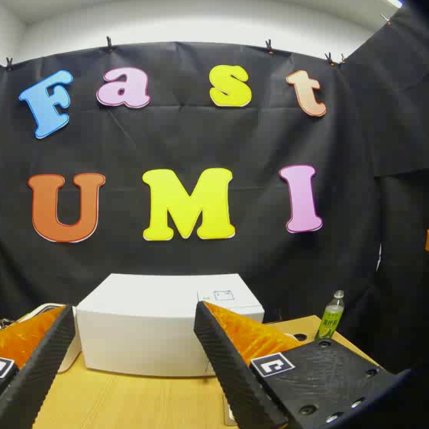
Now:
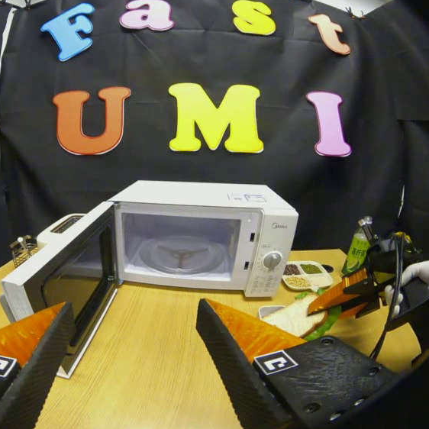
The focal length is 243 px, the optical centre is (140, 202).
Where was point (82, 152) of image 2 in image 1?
[58, 239]
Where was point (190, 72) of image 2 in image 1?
[164, 156]
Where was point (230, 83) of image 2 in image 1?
[204, 167]
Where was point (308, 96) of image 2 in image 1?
[281, 172]
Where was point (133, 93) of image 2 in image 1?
[108, 180]
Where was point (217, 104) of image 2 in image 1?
[189, 191]
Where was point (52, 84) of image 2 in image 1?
[28, 163]
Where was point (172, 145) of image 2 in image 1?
[146, 235]
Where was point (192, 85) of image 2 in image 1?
[166, 171]
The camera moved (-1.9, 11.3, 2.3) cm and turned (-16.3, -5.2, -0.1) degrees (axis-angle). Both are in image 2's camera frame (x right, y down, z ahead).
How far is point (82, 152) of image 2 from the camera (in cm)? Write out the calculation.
In image 1: (58, 239)
Lens distortion: too large to triangulate
Depth by eye ≈ 90.4 cm
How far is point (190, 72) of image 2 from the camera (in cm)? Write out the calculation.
In image 1: (164, 156)
Lens distortion: too large to triangulate
Depth by eye ≈ 80.5 cm
